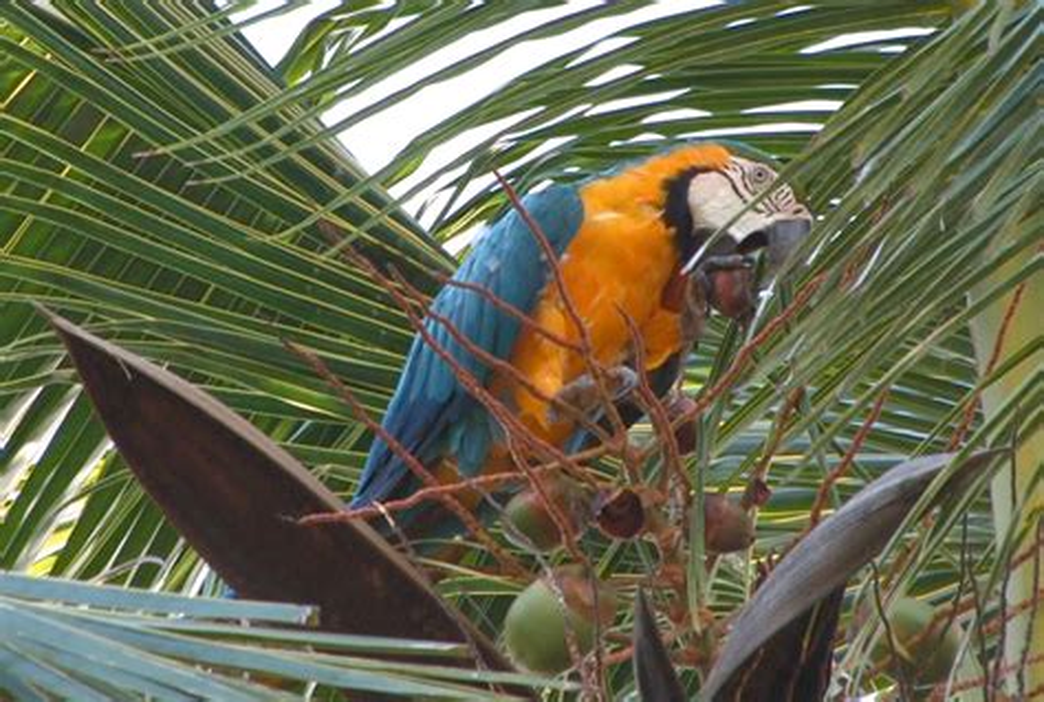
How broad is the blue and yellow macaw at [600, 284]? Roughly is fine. 20 centimetres
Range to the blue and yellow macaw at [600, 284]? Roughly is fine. 295 centimetres
